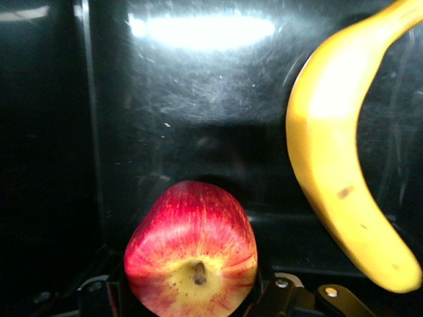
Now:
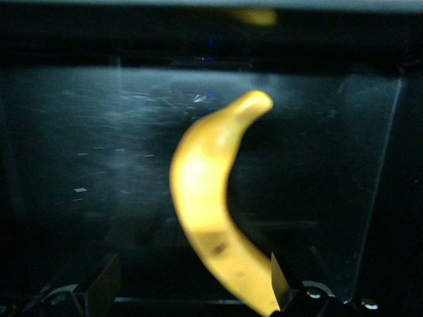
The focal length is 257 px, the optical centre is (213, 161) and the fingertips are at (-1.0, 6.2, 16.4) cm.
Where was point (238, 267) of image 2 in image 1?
[362, 219]
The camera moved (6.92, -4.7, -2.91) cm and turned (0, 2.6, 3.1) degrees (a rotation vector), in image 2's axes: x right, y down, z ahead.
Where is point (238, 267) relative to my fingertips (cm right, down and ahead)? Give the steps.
Same point in image 1: (362, 219)
Lens distortion: small
Corrected for the turn = (362, 219) rotated by (0, -2.6, -3.1) degrees = (350, 210)
Shift in x = 350 - 238 = 112 px
Pixels from centre = 350 - 213 = 137 px
Depth = (focal length × move right - pixels from centre × move ahead) / shift = (257 × 6.92 - 137 × (-2.91)) / 112 = (1778.44 - (-398.67)) / 112 = 2177.11 / 112 = 19.4 cm
Right of the camera = (x - centre x) × depth / focal length = (238 - 213) × 19.4 / 257 = 1.9 cm
Down from the camera = (y - centre y) × depth / focal length = (267 - 161) × 19.4 / 257 = 8.0 cm
Offset = (right, down, depth) - fingertips = (1.9, 8.0, 19.4) - (-1.0, 6.2, 16.4) = (2.9, 1.8, 3.0) cm
Between the fingers? no
